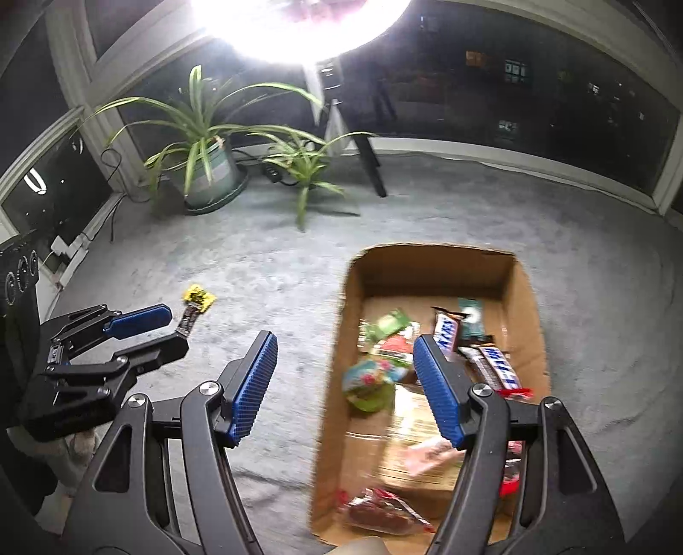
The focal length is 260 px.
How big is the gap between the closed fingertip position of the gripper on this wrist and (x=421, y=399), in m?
0.11

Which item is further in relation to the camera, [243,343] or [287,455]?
[243,343]

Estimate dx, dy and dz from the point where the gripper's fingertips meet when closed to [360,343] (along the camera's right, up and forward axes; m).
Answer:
(0.016, -0.036, 0.122)

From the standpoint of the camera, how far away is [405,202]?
1.242 feet

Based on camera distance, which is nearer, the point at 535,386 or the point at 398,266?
the point at 535,386

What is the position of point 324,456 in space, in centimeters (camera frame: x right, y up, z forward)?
(-1.3, -13.4, 15.4)

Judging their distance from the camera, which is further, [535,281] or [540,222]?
[540,222]

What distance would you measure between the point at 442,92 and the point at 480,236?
11.16 inches

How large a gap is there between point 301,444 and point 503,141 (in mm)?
587

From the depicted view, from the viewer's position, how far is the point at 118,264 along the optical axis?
41.1cm

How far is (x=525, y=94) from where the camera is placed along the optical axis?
0.31 m

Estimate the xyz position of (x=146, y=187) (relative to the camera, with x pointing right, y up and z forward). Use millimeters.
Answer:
(-608, 256, 617)

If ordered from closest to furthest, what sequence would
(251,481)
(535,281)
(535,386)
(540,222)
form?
(535,386)
(251,481)
(535,281)
(540,222)

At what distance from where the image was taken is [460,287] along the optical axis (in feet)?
0.89

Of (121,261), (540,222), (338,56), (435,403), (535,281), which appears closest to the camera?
(435,403)

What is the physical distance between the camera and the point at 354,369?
0.21 meters

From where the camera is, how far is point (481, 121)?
1.291 ft

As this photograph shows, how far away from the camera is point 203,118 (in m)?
0.35

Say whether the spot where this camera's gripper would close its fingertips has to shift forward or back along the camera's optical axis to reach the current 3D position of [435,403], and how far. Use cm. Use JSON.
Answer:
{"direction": "back", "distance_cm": 4.6}

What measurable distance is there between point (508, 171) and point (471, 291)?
30.6 centimetres

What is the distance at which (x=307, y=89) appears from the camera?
395mm

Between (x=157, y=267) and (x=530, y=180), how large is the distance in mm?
699

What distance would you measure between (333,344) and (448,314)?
11.3 centimetres

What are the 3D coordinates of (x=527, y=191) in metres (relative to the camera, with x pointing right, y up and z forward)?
(0.326, 0.140, 0.365)

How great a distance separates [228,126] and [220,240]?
0.638ft

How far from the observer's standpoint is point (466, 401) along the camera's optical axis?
0.07 m

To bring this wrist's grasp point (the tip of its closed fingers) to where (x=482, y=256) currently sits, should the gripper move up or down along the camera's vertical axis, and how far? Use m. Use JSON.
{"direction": "up", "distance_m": 0.050}
